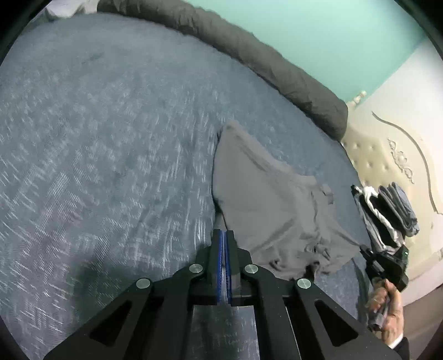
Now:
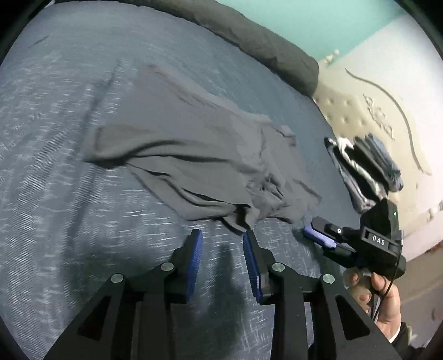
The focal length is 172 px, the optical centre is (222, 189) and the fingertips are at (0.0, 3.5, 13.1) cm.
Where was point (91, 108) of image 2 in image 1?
[186, 174]
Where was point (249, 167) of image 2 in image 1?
[307, 234]
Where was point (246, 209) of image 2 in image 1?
[312, 270]
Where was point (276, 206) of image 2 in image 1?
[325, 265]
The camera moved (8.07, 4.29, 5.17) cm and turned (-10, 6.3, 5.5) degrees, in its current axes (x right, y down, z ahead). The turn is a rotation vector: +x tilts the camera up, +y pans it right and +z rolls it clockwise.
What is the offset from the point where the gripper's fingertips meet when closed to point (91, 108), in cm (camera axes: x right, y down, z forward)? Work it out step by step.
Same point in image 1: (186, 174)
Lens distortion: too large to triangulate
Depth by eye ≈ 12.5 cm
Right of the camera ≈ -13.7 cm
Down from the camera ≈ -8.5 cm
Offset = (right, down, depth) - fingertips = (-13.7, -8.5, 12.5) - (0.0, 3.5, 13.1) = (-13.7, -12.0, -0.6) cm
Is that point where the fingertips would close? no
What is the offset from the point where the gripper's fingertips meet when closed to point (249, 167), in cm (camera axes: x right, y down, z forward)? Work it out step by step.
Same point in image 1: (307, 234)
Lens distortion: too large to triangulate
Depth by eye ≈ 21.8 cm
Right of the camera = (x - centre x) × depth / focal length = (249 - 222) × 21.8 / 172 = 3.4 cm
Down from the camera = (y - centre y) × depth / focal length = (167 - 189) × 21.8 / 172 = -2.8 cm
Offset = (right, down, depth) - fingertips = (3.4, -2.8, 21.8) - (0.0, 3.5, 13.1) = (3.4, -6.3, 8.7) cm
Is that point where the fingertips would close? no
